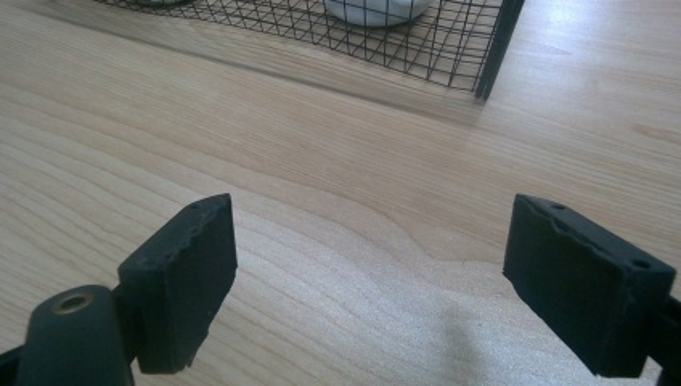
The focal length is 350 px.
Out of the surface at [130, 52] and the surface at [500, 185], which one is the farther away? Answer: surface at [130, 52]
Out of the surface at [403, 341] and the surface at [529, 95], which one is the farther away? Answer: surface at [529, 95]
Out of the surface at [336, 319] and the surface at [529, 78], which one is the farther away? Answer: surface at [529, 78]
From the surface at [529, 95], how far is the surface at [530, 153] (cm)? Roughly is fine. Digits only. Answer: 4
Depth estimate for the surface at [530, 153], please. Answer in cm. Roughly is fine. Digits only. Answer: 17
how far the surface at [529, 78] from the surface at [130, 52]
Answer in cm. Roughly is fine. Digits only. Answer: 26
